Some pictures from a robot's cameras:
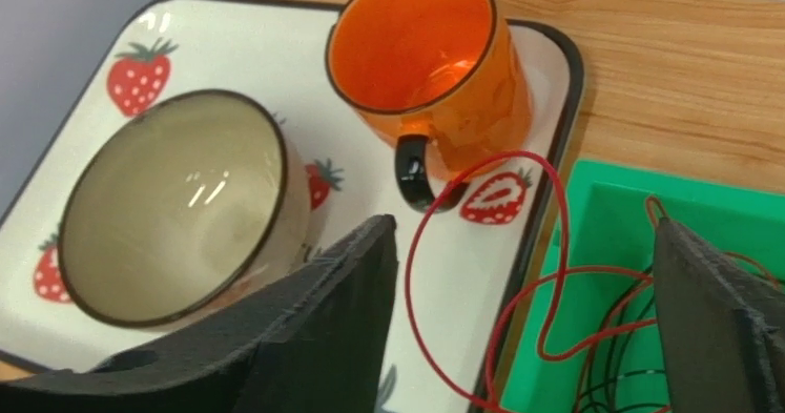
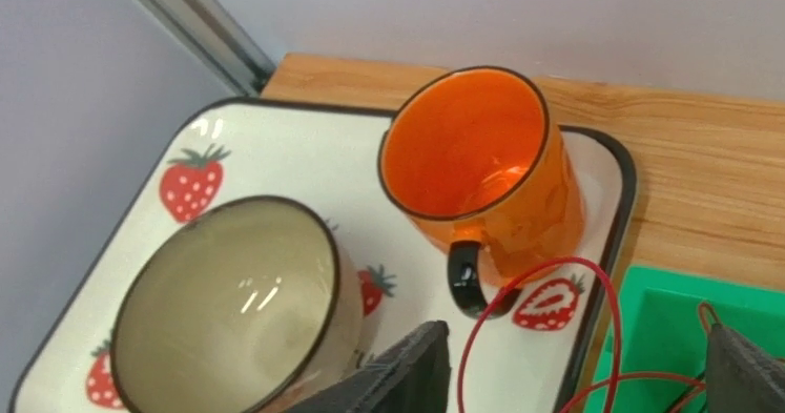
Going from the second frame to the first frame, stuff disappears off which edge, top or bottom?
top
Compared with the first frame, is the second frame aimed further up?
yes
